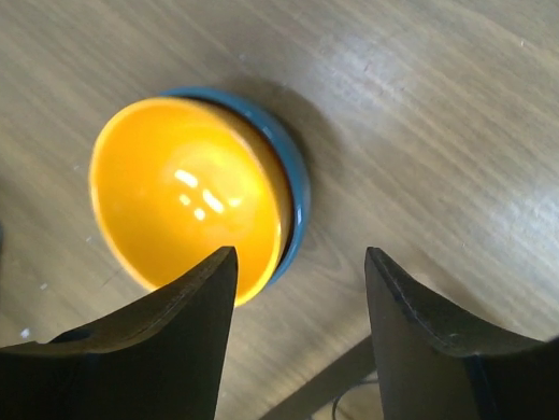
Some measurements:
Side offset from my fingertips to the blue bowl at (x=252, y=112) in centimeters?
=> left by 2.5
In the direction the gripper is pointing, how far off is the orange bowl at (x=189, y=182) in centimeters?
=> 8.9
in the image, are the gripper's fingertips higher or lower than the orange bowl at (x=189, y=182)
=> lower
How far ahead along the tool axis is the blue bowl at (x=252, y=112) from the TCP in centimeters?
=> 8.3
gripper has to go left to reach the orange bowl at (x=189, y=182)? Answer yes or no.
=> yes
